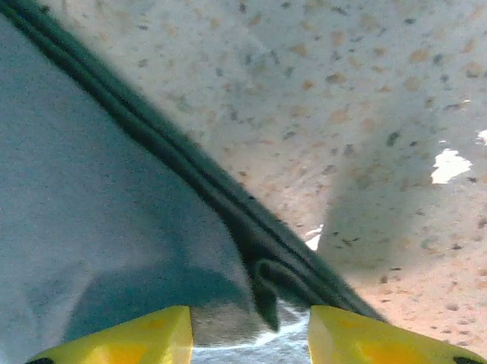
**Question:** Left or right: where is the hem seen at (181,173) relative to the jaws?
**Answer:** I'm going with left.

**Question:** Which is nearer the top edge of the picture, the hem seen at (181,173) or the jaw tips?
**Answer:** The hem seen at (181,173) is nearer the top of the picture than the jaw tips.

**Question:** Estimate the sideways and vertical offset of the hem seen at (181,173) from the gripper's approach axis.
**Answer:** Move the gripper 0.018 m to the left and 0.038 m up.

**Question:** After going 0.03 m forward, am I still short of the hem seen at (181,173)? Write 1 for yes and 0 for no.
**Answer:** 0

